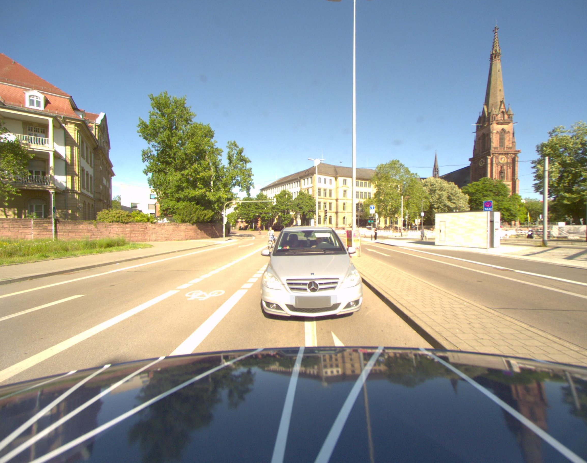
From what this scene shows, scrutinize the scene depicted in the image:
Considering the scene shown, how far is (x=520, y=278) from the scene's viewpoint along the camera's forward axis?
7628 millimetres

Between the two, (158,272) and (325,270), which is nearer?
(325,270)

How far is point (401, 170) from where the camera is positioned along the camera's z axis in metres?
64.5

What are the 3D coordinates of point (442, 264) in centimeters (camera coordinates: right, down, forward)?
(678, 151, 1031)

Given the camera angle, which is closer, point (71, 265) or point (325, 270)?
point (325, 270)

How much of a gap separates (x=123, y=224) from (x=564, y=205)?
6693cm

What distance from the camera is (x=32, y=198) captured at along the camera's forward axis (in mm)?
29198

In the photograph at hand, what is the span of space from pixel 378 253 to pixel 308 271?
11590 millimetres

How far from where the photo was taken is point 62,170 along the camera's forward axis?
30442 mm

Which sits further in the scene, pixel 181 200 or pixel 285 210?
pixel 285 210

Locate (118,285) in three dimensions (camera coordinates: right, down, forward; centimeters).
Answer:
(-556, 173, 768)

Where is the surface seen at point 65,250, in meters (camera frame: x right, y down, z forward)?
(-13.43, 1.11, 14.35)

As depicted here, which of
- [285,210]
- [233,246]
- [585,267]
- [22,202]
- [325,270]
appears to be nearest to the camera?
[325,270]

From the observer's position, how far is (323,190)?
3050 inches

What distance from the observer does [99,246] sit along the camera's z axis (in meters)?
16.5

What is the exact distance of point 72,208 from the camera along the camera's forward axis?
3092cm

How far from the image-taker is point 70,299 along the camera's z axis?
6239 mm

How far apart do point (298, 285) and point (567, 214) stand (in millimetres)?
60592

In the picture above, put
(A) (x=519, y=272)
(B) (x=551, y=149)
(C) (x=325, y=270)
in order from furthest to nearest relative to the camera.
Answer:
(B) (x=551, y=149)
(A) (x=519, y=272)
(C) (x=325, y=270)

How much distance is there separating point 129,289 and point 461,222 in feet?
69.8

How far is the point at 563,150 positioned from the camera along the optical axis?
130 ft

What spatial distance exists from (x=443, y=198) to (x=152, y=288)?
237 feet

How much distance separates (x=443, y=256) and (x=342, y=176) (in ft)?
228
